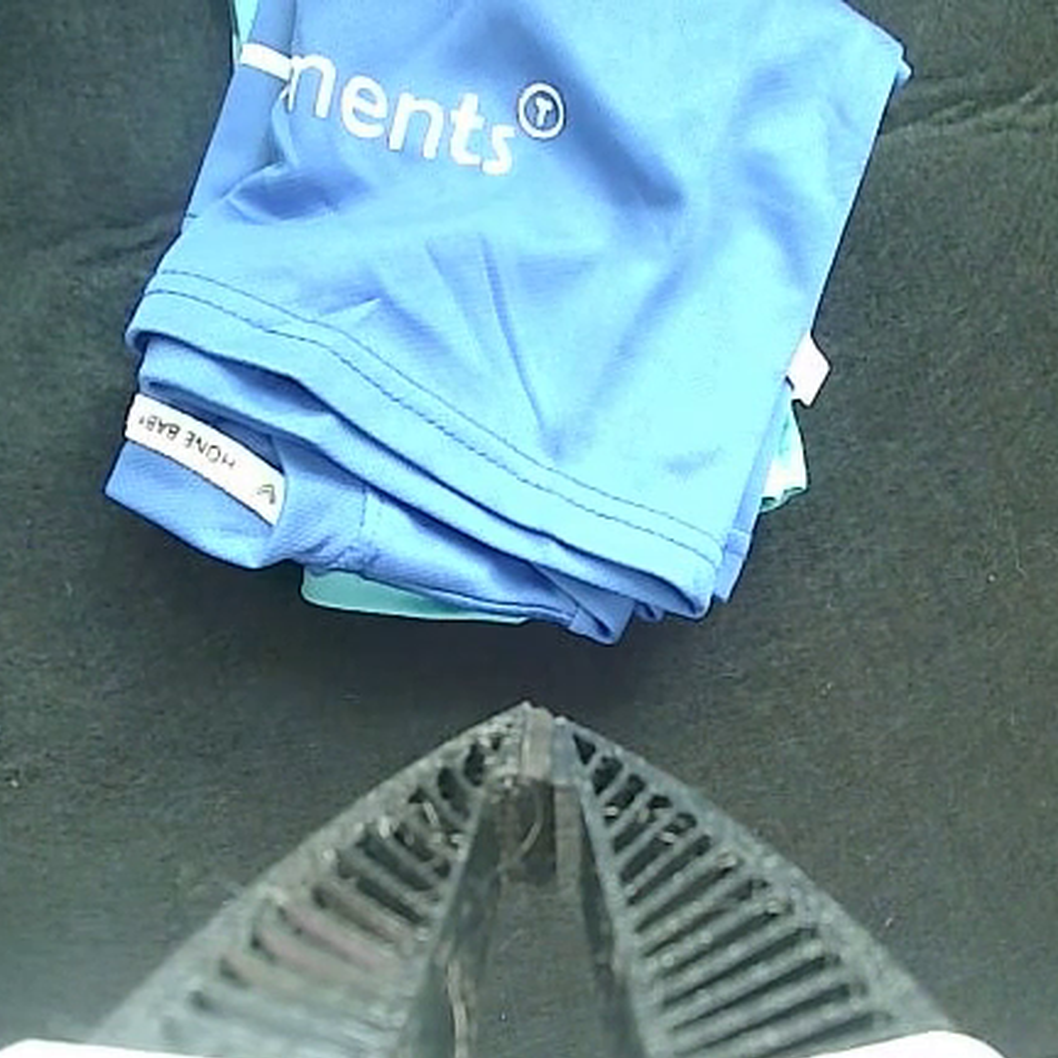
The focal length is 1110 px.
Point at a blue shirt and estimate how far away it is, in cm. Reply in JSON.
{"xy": [547, 270], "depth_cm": 27.9}
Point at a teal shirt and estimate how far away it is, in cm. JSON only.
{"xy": [383, 596], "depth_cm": 28.6}
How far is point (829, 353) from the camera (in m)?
0.352
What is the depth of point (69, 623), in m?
0.283
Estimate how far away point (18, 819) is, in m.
0.279
